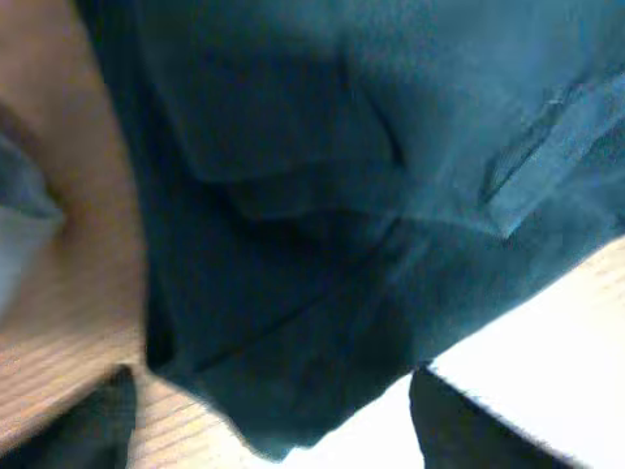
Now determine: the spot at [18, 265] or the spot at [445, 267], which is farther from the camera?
spot at [445, 267]

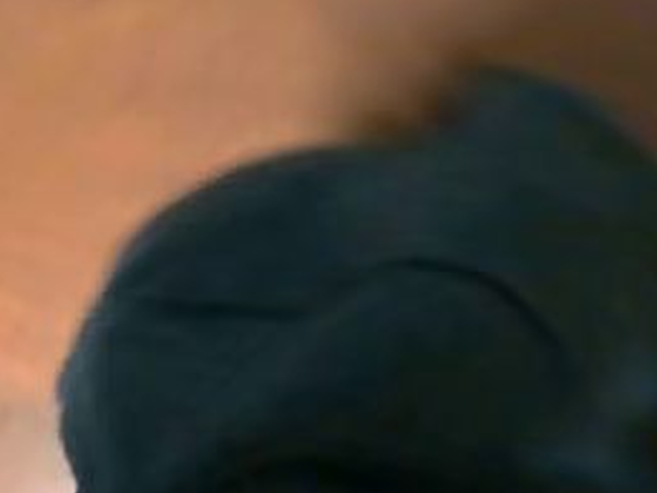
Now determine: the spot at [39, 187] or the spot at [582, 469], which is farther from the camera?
spot at [39, 187]

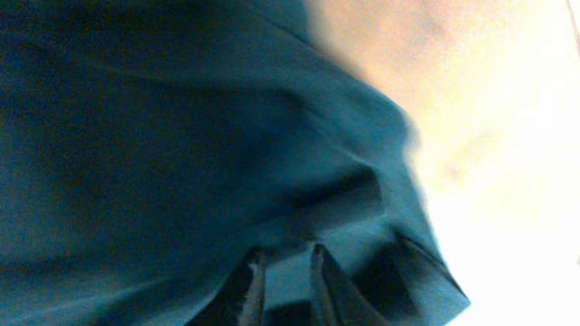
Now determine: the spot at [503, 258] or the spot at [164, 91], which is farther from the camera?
spot at [503, 258]

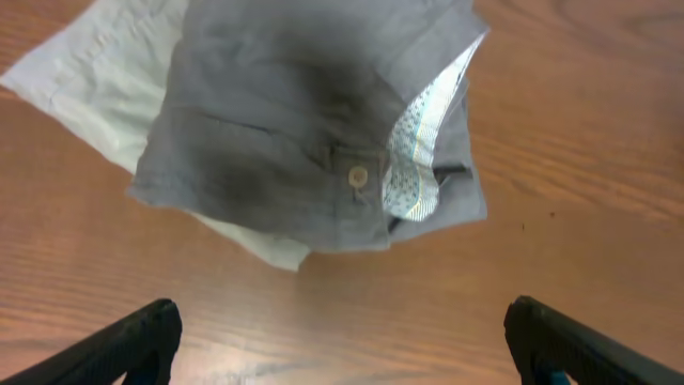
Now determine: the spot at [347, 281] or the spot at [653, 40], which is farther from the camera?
spot at [653, 40]

